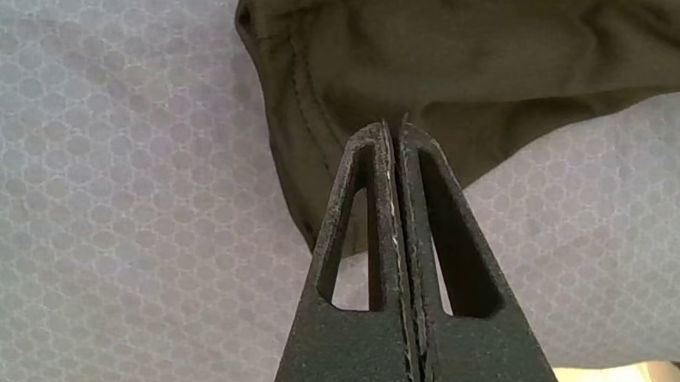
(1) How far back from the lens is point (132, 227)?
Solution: 18.4 cm
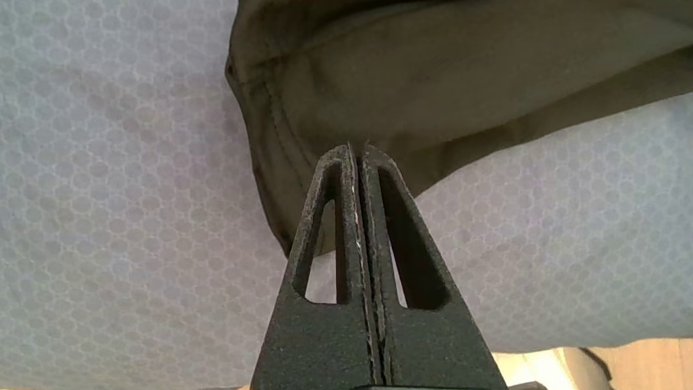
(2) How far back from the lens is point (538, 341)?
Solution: 25.1 cm
